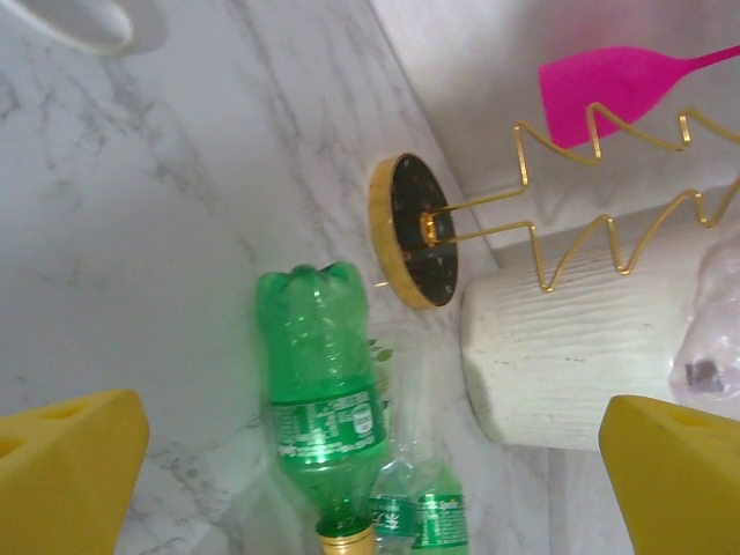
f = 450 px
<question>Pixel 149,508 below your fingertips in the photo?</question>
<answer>yes</answer>
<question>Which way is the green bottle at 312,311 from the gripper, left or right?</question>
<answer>left</answer>
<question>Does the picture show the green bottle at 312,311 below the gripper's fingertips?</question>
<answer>no</answer>
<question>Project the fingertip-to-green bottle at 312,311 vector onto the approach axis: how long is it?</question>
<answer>~5.1 inches</answer>
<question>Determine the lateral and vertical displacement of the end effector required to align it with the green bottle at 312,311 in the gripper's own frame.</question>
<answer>1.3 inches left and 2.4 inches down</answer>
